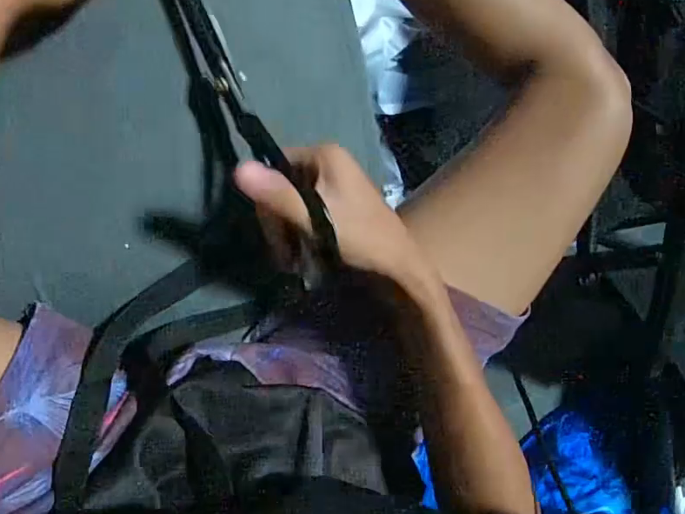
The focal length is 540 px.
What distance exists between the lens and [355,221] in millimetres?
321

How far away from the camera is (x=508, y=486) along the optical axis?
0.33m

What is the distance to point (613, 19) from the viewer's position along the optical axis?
54.7cm

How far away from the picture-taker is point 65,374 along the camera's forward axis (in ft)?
1.02

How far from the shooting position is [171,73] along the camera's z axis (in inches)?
13.15

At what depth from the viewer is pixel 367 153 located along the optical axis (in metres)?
0.43

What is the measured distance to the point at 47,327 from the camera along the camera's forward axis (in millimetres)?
317

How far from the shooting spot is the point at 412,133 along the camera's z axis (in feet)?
2.55

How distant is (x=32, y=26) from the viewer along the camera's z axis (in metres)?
0.29
